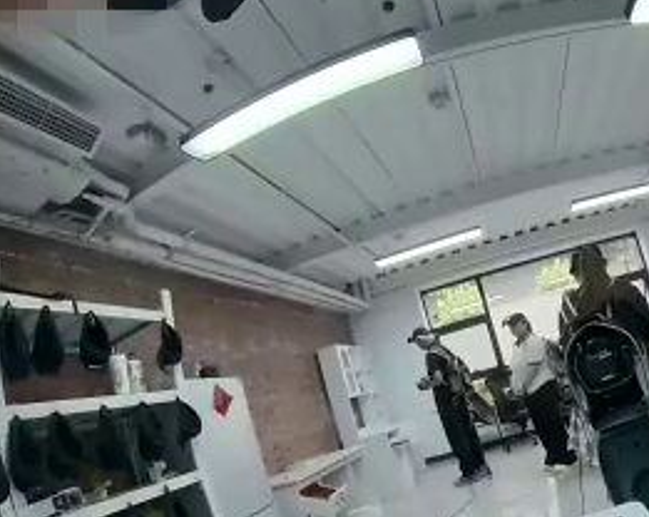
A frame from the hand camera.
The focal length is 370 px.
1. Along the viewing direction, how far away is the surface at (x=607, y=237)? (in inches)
150.8
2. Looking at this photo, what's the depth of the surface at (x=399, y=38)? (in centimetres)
160.5
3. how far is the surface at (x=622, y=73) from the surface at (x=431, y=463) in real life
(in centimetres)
471.5
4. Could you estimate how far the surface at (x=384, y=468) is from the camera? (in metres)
3.867
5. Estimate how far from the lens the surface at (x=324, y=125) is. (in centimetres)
271.2
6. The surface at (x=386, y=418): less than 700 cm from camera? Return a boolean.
true
